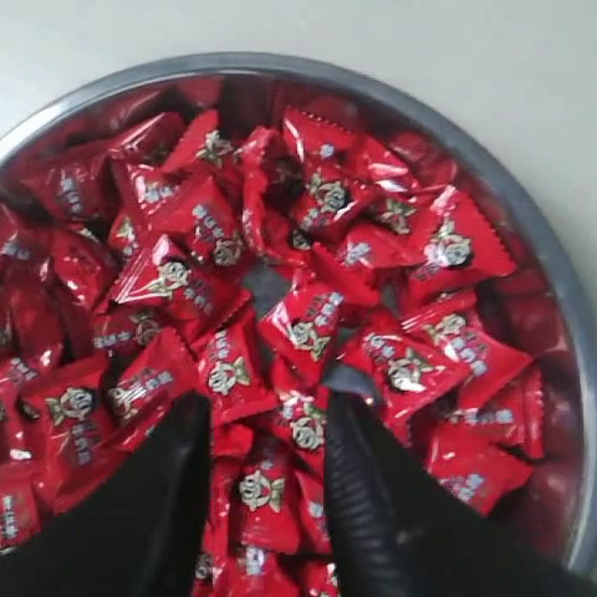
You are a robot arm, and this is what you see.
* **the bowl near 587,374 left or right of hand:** right
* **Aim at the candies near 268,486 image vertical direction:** down
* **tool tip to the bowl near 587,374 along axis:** 5.6cm
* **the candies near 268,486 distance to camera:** 20.2cm
